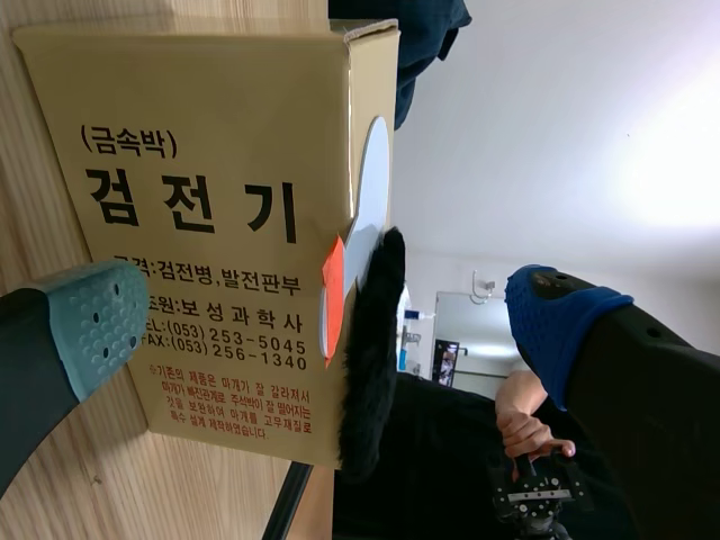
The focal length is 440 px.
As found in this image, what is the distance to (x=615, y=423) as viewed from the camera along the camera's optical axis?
0.078m

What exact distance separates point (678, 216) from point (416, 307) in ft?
4.545

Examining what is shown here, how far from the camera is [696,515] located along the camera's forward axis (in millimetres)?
62

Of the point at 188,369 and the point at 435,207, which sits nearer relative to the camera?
the point at 188,369

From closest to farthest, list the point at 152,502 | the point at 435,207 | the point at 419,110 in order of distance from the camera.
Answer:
1. the point at 152,502
2. the point at 419,110
3. the point at 435,207

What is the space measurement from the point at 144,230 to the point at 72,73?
0.051 m

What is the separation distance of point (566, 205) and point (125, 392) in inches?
73.50

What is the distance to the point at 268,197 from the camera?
136mm

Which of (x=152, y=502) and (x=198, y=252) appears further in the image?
(x=152, y=502)

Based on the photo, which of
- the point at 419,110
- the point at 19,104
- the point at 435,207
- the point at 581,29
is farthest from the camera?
the point at 435,207

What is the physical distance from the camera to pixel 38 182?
0.467ft

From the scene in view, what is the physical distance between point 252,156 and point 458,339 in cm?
294.8

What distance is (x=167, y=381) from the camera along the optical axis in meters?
0.191

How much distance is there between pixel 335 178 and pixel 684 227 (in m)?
2.113

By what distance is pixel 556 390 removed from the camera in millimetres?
93

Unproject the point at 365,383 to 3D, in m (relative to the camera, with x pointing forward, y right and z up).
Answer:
(0.166, -0.001, -0.044)

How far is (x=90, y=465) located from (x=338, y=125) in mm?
174

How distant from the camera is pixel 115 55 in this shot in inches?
4.89

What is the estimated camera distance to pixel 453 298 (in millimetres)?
2730

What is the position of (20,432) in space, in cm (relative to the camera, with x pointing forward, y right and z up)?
(7.4, -5.9, -2.8)

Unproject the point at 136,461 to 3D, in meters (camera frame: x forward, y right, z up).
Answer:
(0.213, -0.113, -0.095)

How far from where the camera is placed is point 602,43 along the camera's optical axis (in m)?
1.050

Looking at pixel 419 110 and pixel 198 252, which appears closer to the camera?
pixel 198 252
